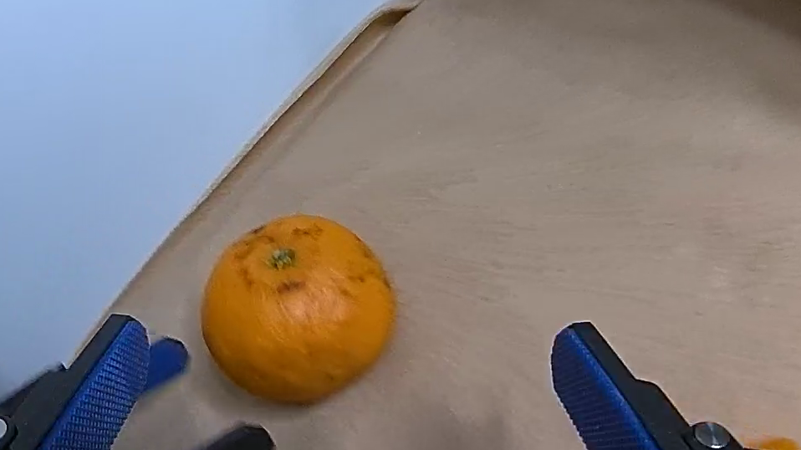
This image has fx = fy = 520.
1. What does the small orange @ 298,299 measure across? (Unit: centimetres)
6.9
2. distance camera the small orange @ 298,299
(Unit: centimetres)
16.4
